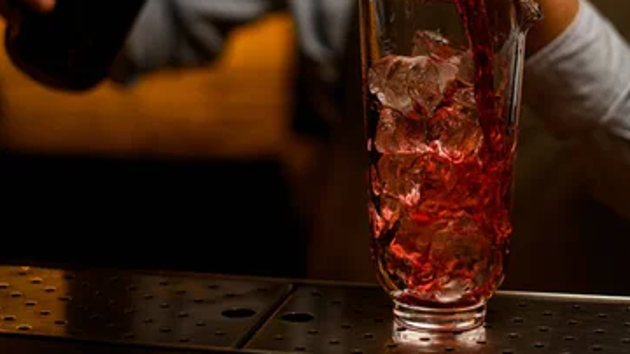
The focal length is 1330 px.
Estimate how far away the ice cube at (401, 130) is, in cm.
94.1
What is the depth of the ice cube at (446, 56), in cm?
94.4
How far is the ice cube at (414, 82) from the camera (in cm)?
93.8
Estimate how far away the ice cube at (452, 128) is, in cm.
92.7
